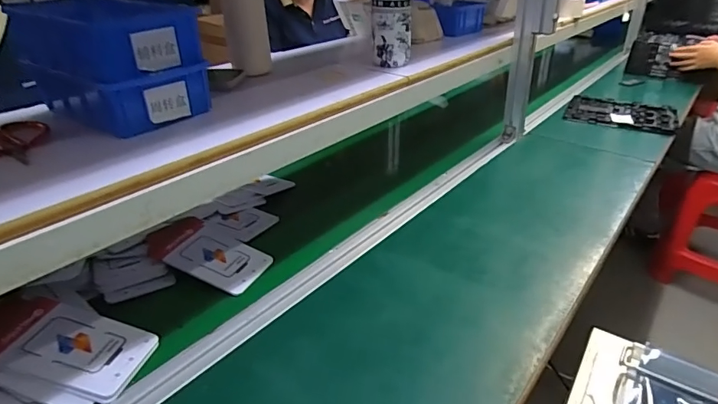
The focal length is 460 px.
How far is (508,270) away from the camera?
64.2 centimetres

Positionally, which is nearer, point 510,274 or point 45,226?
point 45,226

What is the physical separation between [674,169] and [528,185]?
1.006 m

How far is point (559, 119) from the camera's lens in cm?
117.9

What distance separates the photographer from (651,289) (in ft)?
4.604

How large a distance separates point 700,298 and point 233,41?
1.781 metres

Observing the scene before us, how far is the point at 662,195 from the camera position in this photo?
5.382ft

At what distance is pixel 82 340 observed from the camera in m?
0.520

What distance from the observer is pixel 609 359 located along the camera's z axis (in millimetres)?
543

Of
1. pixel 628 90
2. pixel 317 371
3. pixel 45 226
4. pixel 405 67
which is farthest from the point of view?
pixel 628 90

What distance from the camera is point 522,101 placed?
1.033m

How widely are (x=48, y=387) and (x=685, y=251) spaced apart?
73.42 inches

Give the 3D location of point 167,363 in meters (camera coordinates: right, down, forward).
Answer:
(-0.212, 0.179, 0.525)

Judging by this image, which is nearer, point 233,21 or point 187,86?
point 187,86

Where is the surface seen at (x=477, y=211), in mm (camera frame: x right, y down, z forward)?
(212, 16, 804)

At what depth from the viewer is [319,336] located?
0.528 m

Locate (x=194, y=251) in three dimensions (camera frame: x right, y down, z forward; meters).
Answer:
(-0.231, 0.070, 0.666)

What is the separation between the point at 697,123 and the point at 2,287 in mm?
1812

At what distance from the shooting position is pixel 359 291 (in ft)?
1.943

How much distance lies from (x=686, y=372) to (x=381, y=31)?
622 millimetres

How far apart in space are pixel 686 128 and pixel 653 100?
261 mm

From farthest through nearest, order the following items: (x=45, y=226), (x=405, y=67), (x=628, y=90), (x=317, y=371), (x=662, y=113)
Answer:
(x=628, y=90) > (x=662, y=113) > (x=405, y=67) > (x=317, y=371) > (x=45, y=226)

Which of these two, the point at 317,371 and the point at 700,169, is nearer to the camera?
the point at 317,371
